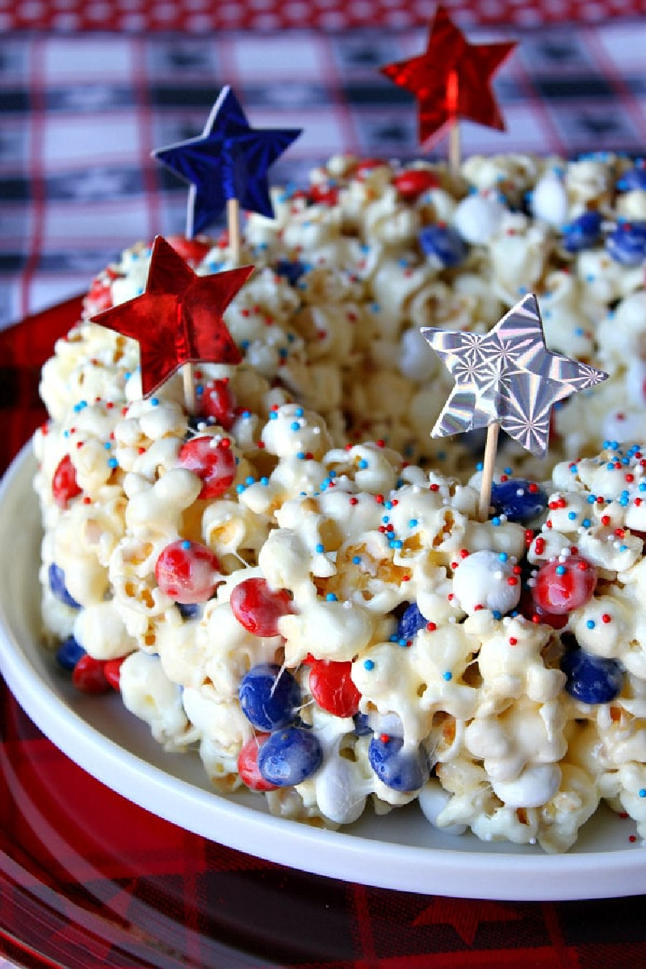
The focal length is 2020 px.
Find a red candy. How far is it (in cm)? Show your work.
Pixel: (187, 572)
Opposite edges: (161, 551), (212, 592)
Span in the image = √((212 - 161)² + (592 - 551)²) = 65 px
Actual span ≈ 1.3 cm
Depth = focal length × actual span / span in the image = 2020 × 1.3 / 65 = 40.4 cm
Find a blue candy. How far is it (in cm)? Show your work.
Pixel: (270, 697)
Opposite edges: (258, 663), (279, 728)
Span in the image = √((279 - 258)² + (728 - 663)²) = 68 px
Actual span ≈ 1.4 cm
Depth = focal length × actual span / span in the image = 2020 × 1.4 / 68 = 41.6 cm
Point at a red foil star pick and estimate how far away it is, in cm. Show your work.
Pixel: (176, 316)
Opposite edges: (141, 388), (242, 266)
Span in the image = √((242 - 141)² + (388 - 266)²) = 158 px
Actual span ≈ 3.3 cm
Depth = focal length × actual span / span in the image = 2020 × 3.3 / 158 = 42.2 cm
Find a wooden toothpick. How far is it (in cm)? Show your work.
Pixel: (488, 470)
Opposite edges: (482, 520), (496, 421)
Span in the image = √((496 - 482)² + (520 - 421)²) = 100 px
Actual span ≈ 2.0 cm
Depth = focal length × actual span / span in the image = 2020 × 2.0 / 100 = 40.4 cm
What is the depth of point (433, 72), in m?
0.516
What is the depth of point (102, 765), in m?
0.415
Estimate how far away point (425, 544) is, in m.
0.397
